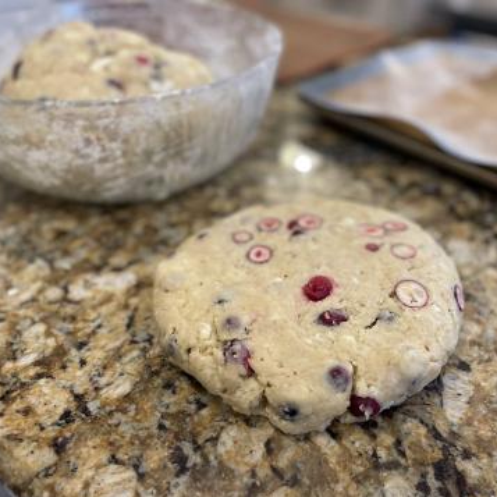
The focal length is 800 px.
Quick check: width of the flattened dough round located at [311, 312]?
163 mm

What distance is the flattened dough round located at [311, 312] from the camera at?
424 mm

